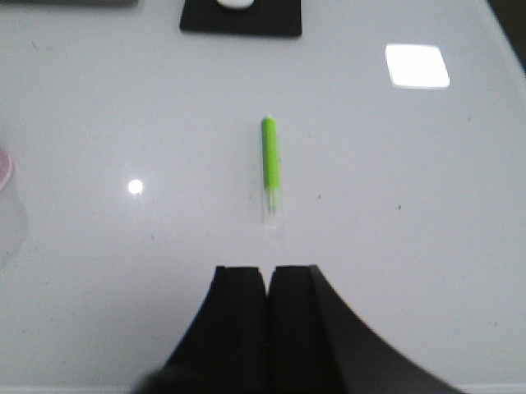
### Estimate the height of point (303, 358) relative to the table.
263 millimeters

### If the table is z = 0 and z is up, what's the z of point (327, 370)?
266 millimeters

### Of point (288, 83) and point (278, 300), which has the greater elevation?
point (278, 300)

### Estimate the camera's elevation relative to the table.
351 millimeters

